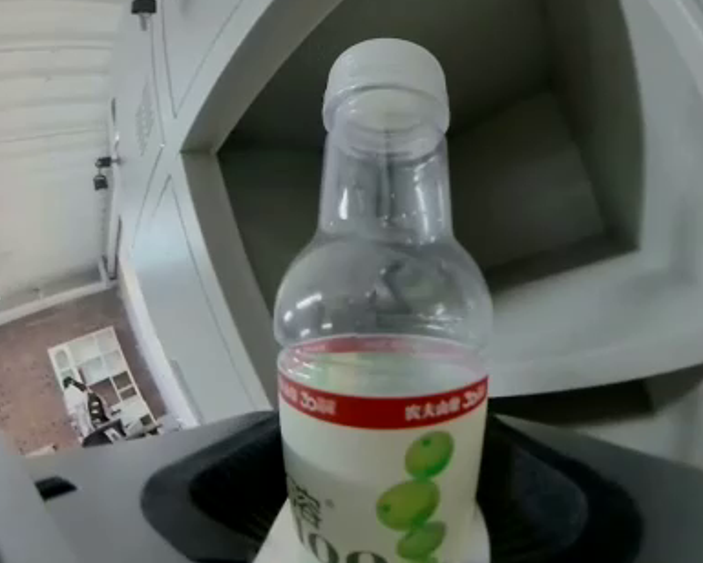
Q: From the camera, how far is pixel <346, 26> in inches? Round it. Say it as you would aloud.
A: five inches
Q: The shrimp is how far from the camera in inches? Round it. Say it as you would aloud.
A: not found
